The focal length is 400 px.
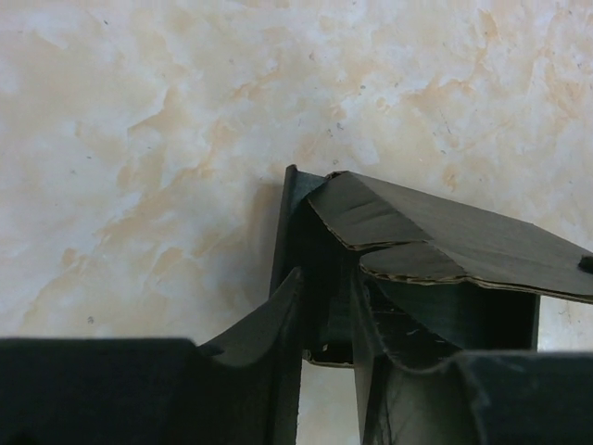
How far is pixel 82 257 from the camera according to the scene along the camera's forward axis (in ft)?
0.54

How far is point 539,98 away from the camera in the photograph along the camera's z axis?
26.0cm

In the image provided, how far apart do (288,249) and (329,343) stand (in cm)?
5.0

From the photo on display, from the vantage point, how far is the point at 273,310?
0.10 meters

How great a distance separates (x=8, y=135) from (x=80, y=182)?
0.03 m

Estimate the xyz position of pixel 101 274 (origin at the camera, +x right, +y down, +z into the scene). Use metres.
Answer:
(-0.077, 0.021, 0.166)

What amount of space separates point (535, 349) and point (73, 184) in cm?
24.3

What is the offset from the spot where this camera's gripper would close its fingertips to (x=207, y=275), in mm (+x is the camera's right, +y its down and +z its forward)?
(-51, 4, 30)

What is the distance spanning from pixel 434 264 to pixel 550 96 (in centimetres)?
23.3

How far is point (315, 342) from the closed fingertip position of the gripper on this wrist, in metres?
0.05

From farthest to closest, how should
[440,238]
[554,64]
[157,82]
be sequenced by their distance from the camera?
[554,64], [157,82], [440,238]

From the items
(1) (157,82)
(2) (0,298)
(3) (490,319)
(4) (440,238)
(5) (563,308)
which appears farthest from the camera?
(5) (563,308)

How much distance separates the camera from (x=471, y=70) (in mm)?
243

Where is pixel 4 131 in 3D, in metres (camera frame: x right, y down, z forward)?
(-0.112, -0.035, 0.162)

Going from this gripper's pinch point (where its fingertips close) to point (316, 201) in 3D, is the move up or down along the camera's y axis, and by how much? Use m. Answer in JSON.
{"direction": "up", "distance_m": 0.029}

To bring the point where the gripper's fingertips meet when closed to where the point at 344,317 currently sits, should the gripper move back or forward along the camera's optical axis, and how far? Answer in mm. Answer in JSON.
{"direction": "forward", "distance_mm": 45}

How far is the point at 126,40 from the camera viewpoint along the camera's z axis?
180 millimetres

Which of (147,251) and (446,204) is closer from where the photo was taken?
(147,251)

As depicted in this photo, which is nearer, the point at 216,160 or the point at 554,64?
the point at 216,160

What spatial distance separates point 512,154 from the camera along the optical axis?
24.6 cm

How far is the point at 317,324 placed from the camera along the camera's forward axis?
0.19 metres

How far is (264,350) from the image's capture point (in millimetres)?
78

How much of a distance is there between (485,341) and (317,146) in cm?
14.6

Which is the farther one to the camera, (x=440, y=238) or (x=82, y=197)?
(x=82, y=197)

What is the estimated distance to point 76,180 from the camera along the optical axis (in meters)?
0.17

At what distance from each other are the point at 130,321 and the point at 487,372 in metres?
0.16

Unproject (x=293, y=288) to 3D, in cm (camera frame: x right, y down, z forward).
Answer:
(-0.1, 2.0, 12.2)
